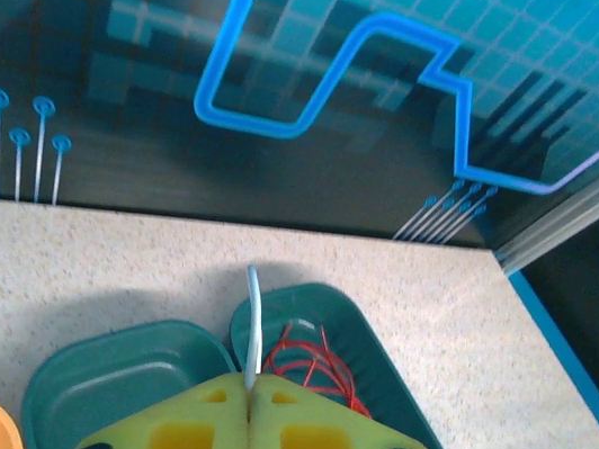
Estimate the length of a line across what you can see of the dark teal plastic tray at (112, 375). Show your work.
True size ≈ 15.2 cm
Edge pixels: (24, 436), (199, 327)
Apparent size = √((199 − 24)² + (436 − 327)²) = 206 px
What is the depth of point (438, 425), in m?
0.505
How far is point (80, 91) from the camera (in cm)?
38.3
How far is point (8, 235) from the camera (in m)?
0.435
